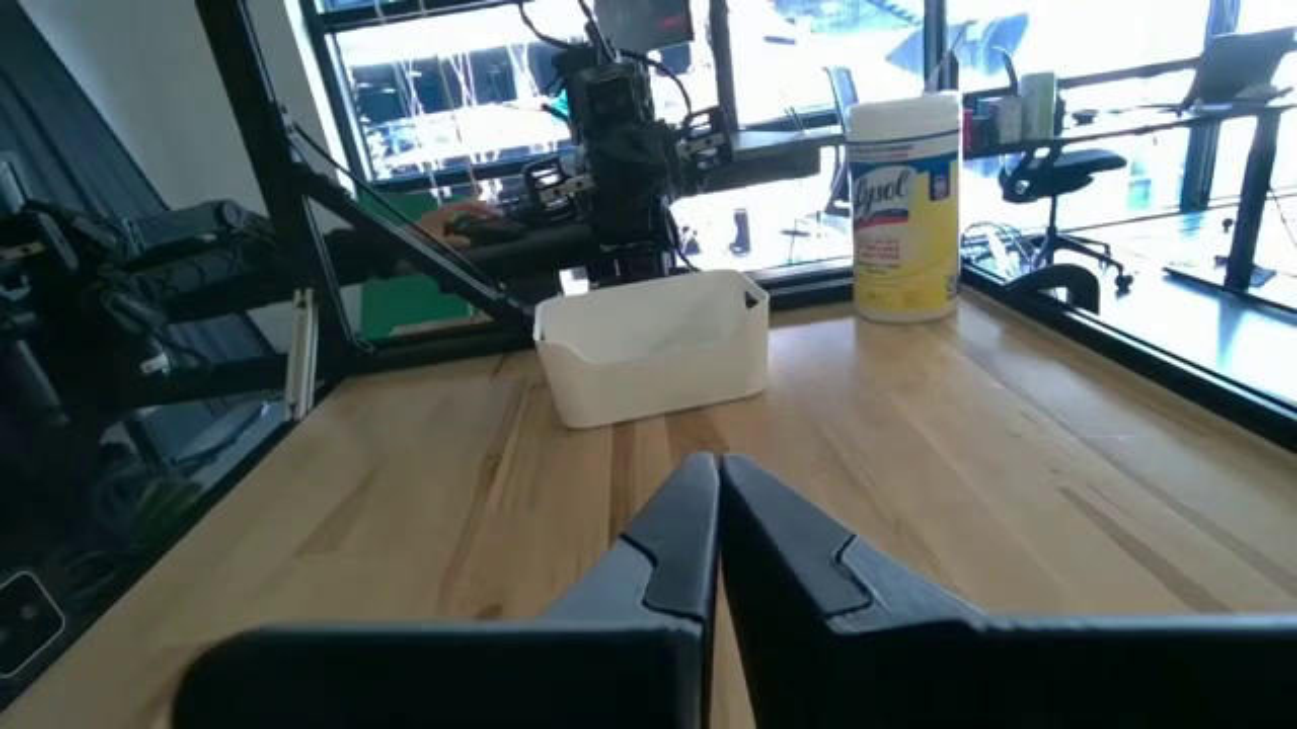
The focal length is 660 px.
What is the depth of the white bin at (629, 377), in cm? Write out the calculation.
True span ≈ 18.3 cm
Edges: (544, 368), (767, 324)
Span in the image = √((767 − 544)² + (368 − 324)²) = 227 px
Distance from the camera = focal length × true span ÷ span in the image = 660 × 18.3 ÷ 227 = 53.2 cm
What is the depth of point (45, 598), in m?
0.369
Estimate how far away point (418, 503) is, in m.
0.476
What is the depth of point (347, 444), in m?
0.586
